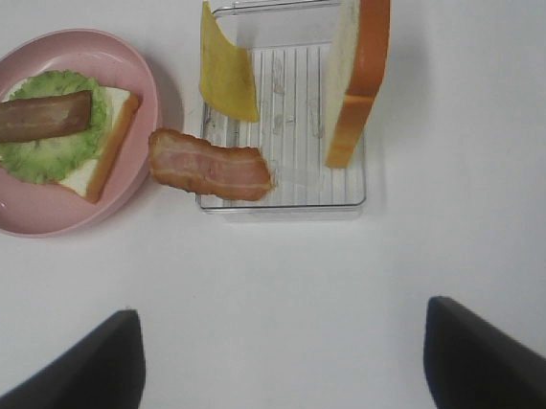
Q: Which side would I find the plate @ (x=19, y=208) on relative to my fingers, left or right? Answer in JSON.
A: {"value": "left"}
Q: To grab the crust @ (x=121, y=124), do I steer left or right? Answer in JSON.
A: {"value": "left"}
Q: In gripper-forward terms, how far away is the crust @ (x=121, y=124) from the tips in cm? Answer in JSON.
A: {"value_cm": 34.1}
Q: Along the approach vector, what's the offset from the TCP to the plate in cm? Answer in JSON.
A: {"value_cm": 31.7}
